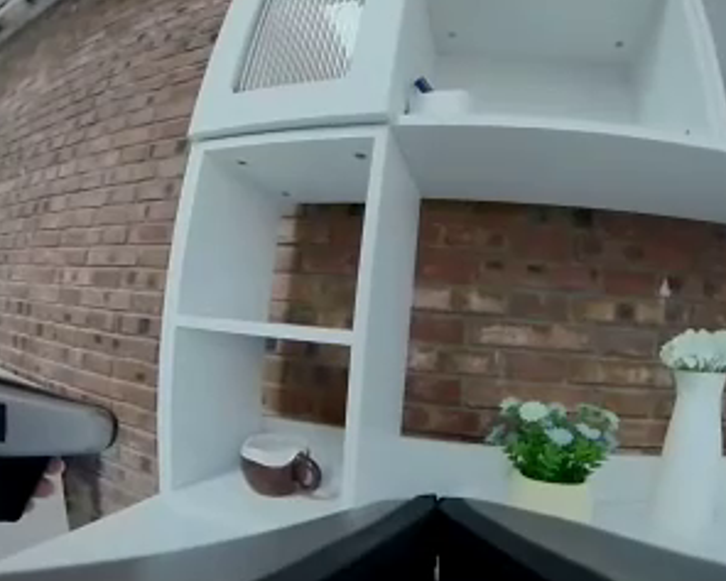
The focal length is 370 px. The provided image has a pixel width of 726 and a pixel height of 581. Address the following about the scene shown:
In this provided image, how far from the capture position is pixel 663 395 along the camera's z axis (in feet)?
1.729

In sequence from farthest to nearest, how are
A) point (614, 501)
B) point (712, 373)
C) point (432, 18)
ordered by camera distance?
point (432, 18) → point (614, 501) → point (712, 373)

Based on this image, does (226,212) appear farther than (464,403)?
No

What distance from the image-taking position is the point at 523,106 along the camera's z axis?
0.608 meters

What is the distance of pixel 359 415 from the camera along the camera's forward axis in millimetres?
385

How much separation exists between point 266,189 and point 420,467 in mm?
539

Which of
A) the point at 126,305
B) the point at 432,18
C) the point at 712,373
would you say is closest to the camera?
the point at 712,373

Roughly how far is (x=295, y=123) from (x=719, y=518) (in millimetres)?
822

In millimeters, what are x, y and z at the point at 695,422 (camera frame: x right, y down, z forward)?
(448, 180, 358)

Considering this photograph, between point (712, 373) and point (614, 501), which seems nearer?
point (712, 373)

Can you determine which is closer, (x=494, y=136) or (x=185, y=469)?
(x=494, y=136)

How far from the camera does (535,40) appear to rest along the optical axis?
56.7 cm

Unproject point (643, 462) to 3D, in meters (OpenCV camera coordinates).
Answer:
(0.446, 0.280, 0.451)

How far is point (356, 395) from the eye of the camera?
38.7 cm

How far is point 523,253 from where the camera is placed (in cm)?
64.4

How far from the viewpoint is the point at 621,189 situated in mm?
454

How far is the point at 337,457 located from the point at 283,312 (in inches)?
12.50

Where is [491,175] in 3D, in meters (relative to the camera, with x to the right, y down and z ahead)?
(0.182, -0.172, 0.508)

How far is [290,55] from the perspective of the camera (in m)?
0.478

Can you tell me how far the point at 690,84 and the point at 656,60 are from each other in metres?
0.135

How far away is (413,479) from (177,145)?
0.976 meters

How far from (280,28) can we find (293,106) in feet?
0.539

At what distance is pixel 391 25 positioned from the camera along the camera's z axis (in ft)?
1.385
